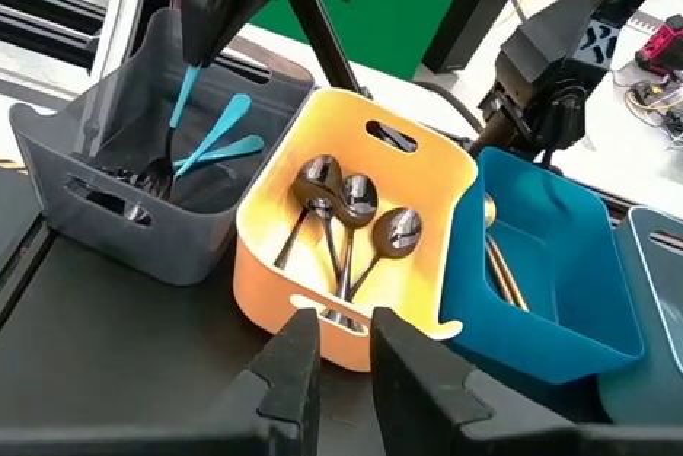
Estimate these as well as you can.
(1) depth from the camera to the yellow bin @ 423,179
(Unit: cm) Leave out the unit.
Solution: 40.4
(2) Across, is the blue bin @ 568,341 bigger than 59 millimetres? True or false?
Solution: true
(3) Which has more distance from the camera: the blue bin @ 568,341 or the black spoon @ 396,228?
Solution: black spoon
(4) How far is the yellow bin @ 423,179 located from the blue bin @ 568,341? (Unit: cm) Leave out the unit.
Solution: 16.9
